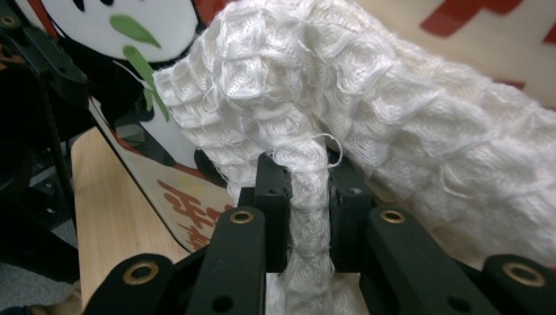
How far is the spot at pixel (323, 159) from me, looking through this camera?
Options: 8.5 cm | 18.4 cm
8.5 cm
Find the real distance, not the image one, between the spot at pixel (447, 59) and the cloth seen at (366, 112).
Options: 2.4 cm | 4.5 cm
2.4 cm
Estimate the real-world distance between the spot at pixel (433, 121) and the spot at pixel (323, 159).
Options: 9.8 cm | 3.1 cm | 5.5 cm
3.1 cm
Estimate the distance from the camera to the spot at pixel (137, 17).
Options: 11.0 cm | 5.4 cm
11.0 cm
